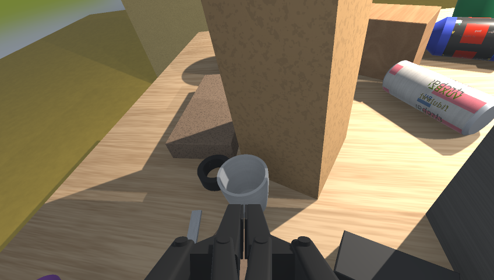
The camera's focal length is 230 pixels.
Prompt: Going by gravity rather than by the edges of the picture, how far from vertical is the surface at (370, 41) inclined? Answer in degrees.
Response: 0

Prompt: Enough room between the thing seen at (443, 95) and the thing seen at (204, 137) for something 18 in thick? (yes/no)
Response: No

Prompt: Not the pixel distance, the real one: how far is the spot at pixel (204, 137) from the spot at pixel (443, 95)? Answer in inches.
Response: 13

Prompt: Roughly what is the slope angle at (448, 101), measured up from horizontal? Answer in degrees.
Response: 56

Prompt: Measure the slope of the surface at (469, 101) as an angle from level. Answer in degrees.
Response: 32

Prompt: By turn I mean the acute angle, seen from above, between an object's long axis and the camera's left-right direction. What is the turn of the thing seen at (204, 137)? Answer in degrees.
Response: 80

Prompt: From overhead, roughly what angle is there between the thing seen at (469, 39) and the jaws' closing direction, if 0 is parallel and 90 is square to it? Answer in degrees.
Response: 35

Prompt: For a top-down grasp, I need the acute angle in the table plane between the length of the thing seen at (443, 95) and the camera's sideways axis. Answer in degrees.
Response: 68

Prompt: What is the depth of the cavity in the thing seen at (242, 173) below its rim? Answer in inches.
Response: 2

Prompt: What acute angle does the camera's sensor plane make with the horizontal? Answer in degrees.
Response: 47

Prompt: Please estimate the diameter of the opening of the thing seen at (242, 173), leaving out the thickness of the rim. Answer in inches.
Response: 2

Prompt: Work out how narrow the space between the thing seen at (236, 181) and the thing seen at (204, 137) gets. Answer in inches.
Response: 2

